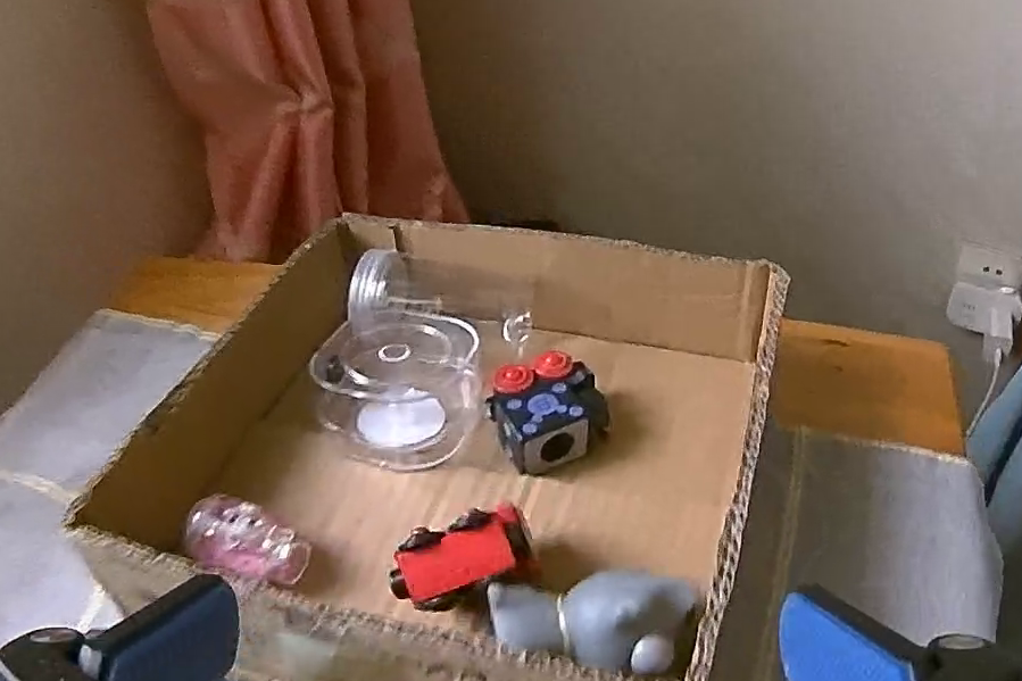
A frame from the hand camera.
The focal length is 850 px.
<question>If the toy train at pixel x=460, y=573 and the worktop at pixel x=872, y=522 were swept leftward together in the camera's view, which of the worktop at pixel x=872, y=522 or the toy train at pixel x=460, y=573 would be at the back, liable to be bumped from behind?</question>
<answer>the worktop</answer>
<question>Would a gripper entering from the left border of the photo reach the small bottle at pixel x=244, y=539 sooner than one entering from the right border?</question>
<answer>yes</answer>
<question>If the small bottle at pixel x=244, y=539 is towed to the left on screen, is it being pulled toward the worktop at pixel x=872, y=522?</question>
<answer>no</answer>
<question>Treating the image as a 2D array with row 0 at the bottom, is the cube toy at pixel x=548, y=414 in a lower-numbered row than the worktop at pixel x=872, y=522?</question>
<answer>no</answer>
